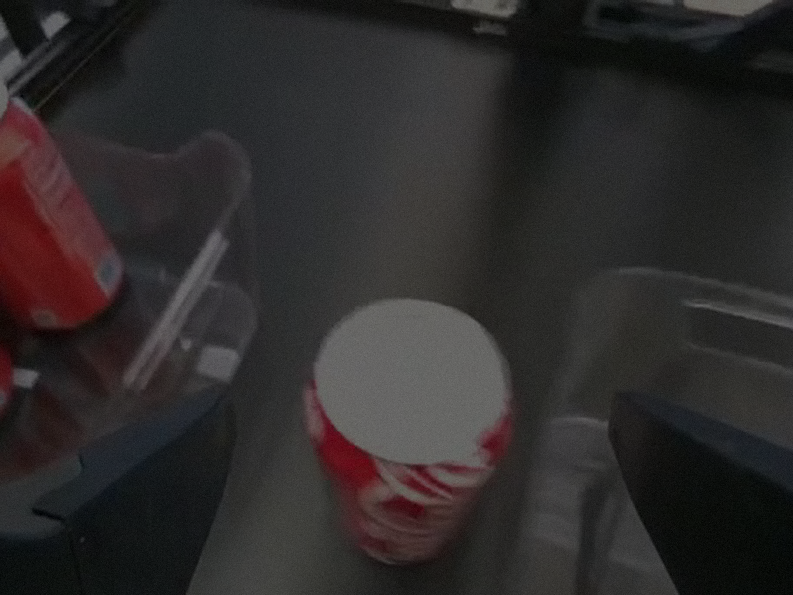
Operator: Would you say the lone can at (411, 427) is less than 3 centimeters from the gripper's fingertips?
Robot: no
